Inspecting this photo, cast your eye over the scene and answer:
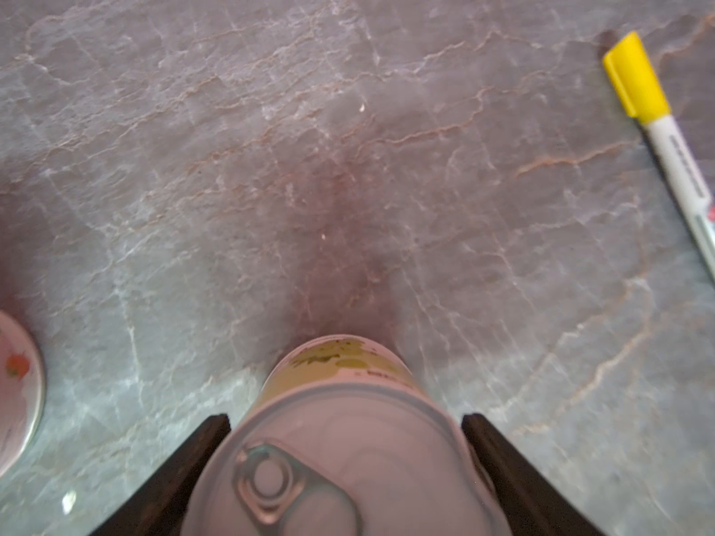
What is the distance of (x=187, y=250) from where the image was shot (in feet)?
0.44

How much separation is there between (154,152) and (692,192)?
0.26 meters

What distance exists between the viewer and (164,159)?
0.443 feet

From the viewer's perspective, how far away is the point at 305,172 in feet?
0.46

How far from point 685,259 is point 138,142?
0.27m

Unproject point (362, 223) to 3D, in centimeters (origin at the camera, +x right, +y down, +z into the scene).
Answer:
(0.2, -2.0, 14.3)

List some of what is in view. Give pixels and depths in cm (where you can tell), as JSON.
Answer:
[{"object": "yellow-capped pen", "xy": [679, 170], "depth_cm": 15.3}, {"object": "green-labelled can", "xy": [351, 458]}]

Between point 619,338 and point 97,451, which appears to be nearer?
point 97,451

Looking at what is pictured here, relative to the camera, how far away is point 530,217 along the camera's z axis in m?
0.15

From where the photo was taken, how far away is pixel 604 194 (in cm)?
15.7

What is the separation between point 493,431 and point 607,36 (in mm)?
198

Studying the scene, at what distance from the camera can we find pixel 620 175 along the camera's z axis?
6.23 inches

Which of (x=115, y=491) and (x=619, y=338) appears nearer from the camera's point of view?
(x=115, y=491)

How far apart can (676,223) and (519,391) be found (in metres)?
0.11

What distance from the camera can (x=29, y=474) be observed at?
120 millimetres

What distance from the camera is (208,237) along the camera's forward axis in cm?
13.5

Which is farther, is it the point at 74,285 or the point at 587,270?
the point at 587,270

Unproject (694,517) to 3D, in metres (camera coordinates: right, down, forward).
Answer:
(0.156, 0.108, 0.150)
